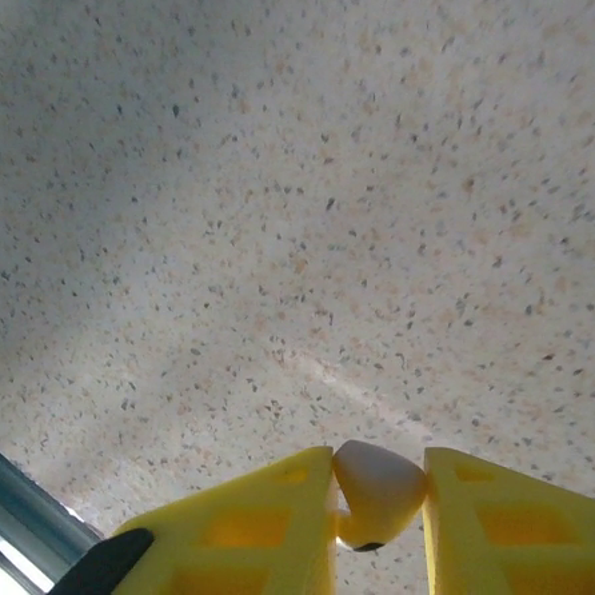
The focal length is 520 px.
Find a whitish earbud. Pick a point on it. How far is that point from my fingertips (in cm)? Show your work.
Where the fingertips would meet: pixel (380, 474), depth ≈ 9.3 cm
Whitish earbud: pixel (379, 491), depth ≈ 8.1 cm
Forward = object depth - fingertip depth = 8.1 - 9.3 = -1.2 cm
Right of the fingertips ≈ 0.0 cm
Down from the fingertips ≈ -0.2 cm
Total distance = √(forward² + right² + down²) = √((-1.2)² + 0.0² + (-0.2)²) = 1.2 cm
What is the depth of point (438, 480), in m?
0.076
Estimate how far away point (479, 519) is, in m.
0.066
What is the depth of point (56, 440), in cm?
24.1
